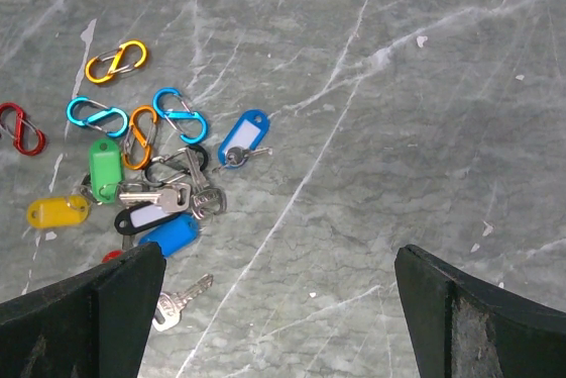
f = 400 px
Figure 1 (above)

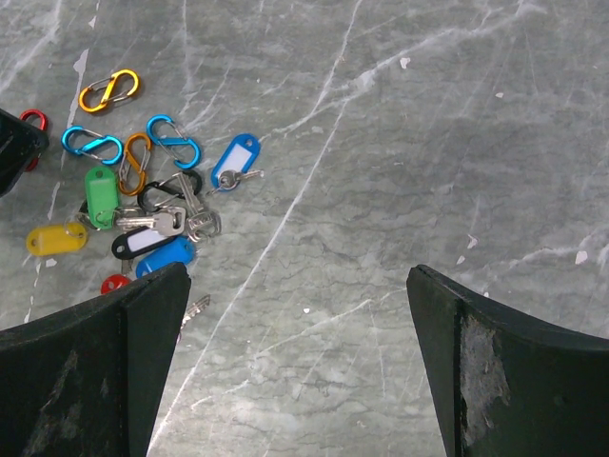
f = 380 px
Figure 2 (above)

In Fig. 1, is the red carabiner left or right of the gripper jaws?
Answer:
left
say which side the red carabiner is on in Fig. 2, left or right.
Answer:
left
